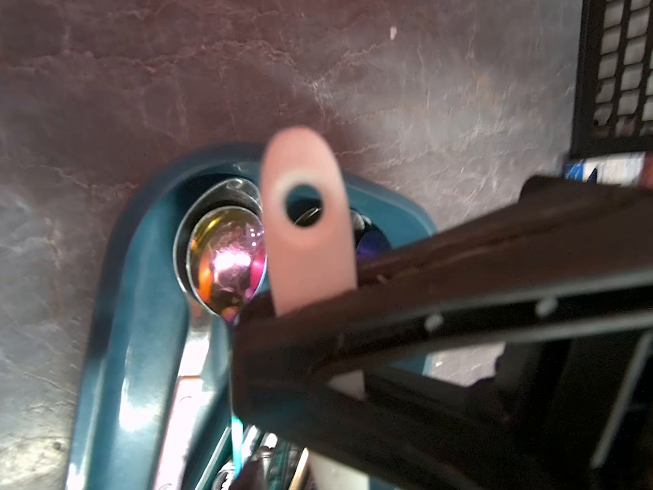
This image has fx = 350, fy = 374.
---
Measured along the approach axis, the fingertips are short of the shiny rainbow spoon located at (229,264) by 9.1cm.
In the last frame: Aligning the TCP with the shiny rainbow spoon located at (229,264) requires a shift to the left.
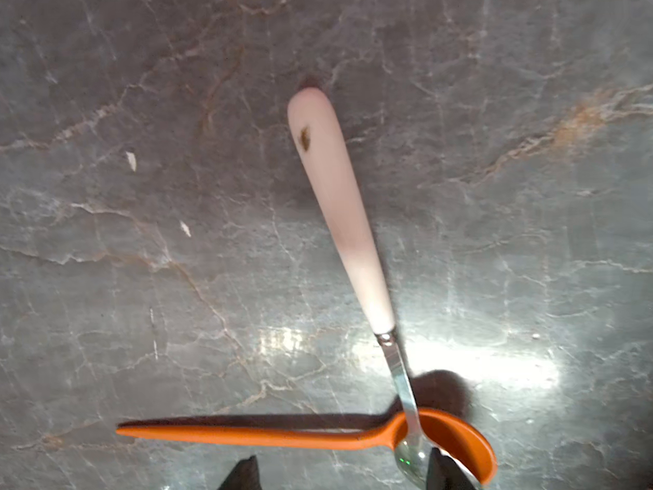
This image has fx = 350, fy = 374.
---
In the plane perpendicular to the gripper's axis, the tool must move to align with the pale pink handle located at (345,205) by 0.0cm to the left and 5.5cm up.
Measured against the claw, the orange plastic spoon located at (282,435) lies left.
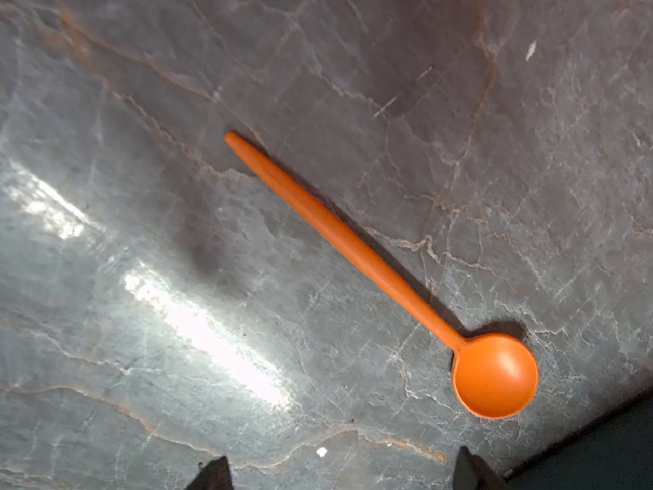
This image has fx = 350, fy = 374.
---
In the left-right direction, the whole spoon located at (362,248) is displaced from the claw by 0.7cm to the right.
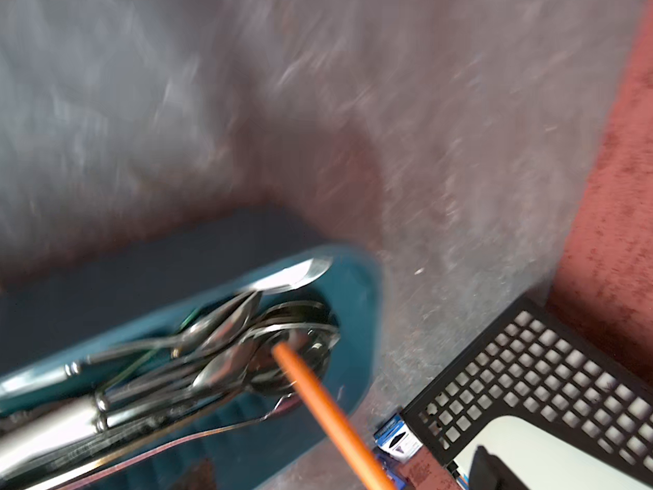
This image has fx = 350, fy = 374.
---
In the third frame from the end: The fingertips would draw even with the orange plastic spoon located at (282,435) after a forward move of 5.3cm.
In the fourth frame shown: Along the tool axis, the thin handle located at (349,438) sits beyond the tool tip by 3.1cm.
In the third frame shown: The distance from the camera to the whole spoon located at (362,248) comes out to 13.1cm.
